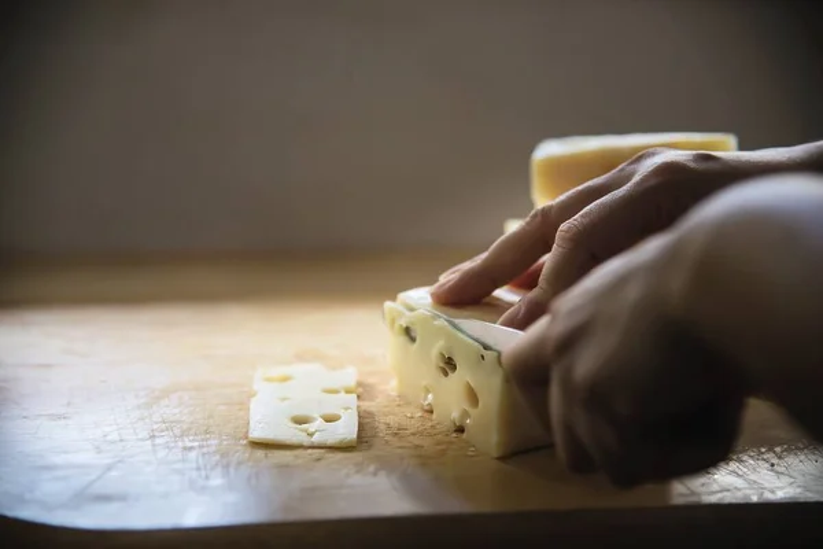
Relative to the camera, the knife blade @ <487, 332> sits at a depth of 55cm.
The 3D distance between the knife blade @ <487, 332> and the yellow cheese block @ <602, 157> comes to 16cm.
